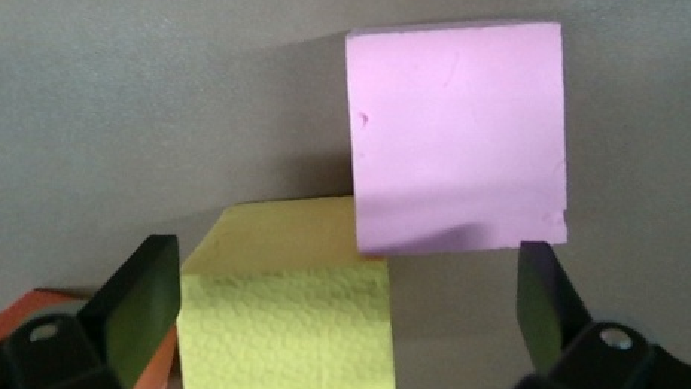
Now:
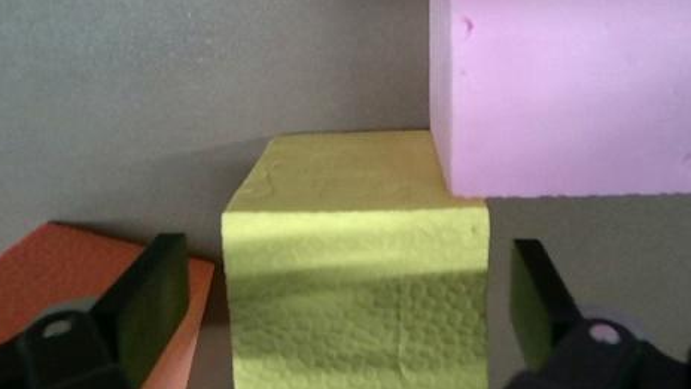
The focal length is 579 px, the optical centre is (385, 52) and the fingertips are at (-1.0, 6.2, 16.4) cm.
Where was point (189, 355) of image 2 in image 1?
out of view
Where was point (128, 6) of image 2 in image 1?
[104, 100]
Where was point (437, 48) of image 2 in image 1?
[352, 131]
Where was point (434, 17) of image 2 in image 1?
[350, 104]
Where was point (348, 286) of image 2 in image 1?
[277, 333]
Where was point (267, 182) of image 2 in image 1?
[214, 248]
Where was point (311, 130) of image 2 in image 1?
[261, 199]
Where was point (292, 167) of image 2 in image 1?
[238, 233]
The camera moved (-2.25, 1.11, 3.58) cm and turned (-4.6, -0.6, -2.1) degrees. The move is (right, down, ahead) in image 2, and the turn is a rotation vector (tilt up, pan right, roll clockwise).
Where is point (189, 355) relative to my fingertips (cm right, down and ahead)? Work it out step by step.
Same point in image 1: out of view, so can't triangulate
Depth ≈ 19.1 cm
Right of the camera = (x - centre x) × depth / focal length = (189 - 385) × 19.1 / 579 = -6.5 cm
Down from the camera = (y - centre y) × depth / focal length = (355 - 52) × 19.1 / 579 = 10.0 cm
From the fingertips = (right, down, depth) - fingertips = (-6.5, 10.0, 19.1) - (-1.0, 6.2, 16.4) = (-5.5, 3.8, 2.7) cm
Between the fingers? no
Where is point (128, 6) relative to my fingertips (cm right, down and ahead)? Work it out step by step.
Same point in image 1: (104, 100)
Lens distortion: small
Corrected for the turn = (104, 100) rotated by (4.6, 0.6, 2.1) degrees = (111, 43)
Disparity in y = 43 - 6 = 37 px
Pixels from centre = 43 - 52 = -9 px
Depth = (focal length × move down - pixels from centre × move ahead) / disparity = (579 × 1.11 - (-9) × 3.58) / 37 = (642.69 - (-32.22)) / 37 = 674.91 / 37 = 18.2 cm
Right of the camera = (x - centre x) × depth / focal length = (128 - 385) × 18.2 / 579 = -8.1 cm
Down from the camera = (y - centre y) × depth / focal length = (6 - 52) × 18.2 / 579 = -1.4 cm
From the fingertips = (right, down, depth) - fingertips = (-8.1, -1.4, 18.2) - (-1.0, 6.2, 16.4) = (-7.1, -7.6, 1.8) cm
Between the fingers? no
